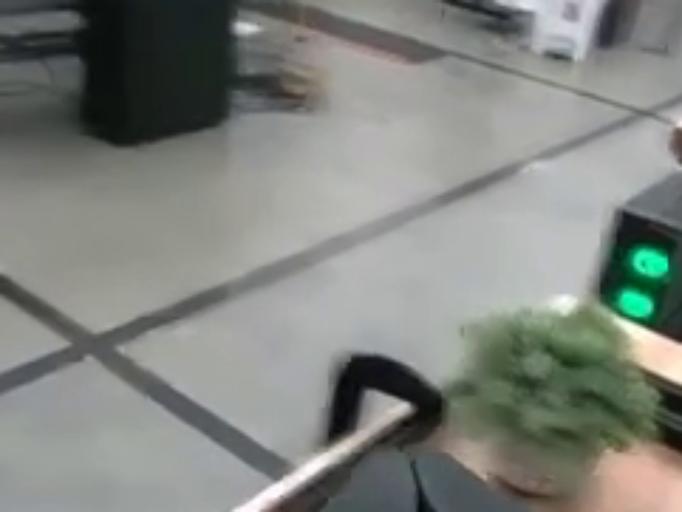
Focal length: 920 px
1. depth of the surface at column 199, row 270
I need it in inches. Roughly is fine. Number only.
113
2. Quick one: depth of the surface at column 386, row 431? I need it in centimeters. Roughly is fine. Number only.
72
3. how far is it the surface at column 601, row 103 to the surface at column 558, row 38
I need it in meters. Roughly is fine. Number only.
0.74
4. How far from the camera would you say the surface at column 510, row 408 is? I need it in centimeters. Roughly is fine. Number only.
64
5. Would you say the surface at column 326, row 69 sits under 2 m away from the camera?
No.
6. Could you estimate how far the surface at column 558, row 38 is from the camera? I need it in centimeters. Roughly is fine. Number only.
578
